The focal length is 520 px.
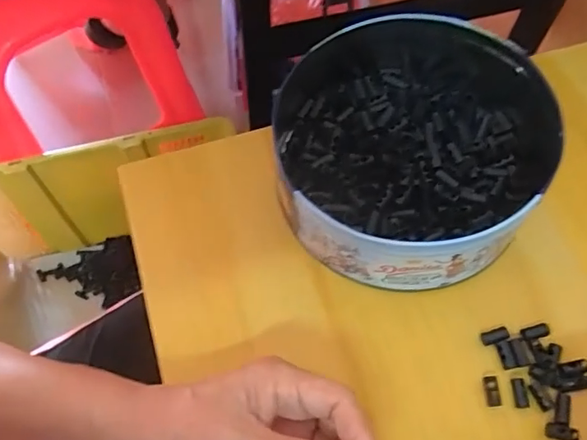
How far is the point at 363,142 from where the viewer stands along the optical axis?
38.8 cm

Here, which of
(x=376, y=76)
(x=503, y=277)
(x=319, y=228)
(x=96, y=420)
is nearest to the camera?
(x=96, y=420)

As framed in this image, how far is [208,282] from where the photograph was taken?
0.380m

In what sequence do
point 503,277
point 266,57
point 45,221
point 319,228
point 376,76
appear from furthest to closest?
1. point 266,57
2. point 45,221
3. point 376,76
4. point 503,277
5. point 319,228

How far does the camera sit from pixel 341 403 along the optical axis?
10.40 inches

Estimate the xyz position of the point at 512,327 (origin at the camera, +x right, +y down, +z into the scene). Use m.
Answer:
(0.147, 0.073, 0.348)

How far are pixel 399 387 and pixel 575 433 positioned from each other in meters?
0.109

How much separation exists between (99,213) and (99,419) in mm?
646

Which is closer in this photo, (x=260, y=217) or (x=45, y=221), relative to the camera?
(x=260, y=217)

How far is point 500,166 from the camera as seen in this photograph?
383mm

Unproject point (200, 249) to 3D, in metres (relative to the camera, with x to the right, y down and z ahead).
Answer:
(-0.071, 0.023, 0.391)

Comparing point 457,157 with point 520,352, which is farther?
point 457,157

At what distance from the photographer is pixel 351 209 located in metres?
0.365

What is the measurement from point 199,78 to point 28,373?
38.84 inches

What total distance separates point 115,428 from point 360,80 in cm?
30.0

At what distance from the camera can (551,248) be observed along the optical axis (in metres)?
0.376

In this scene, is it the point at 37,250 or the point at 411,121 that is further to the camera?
the point at 37,250

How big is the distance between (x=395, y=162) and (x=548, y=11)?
1.191ft

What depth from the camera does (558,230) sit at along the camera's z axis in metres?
0.383

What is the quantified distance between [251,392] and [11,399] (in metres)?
0.135

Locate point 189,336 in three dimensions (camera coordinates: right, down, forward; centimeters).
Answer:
(-7.2, 8.2, 36.0)

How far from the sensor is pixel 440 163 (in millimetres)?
374

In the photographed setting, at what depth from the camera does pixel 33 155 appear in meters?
0.752
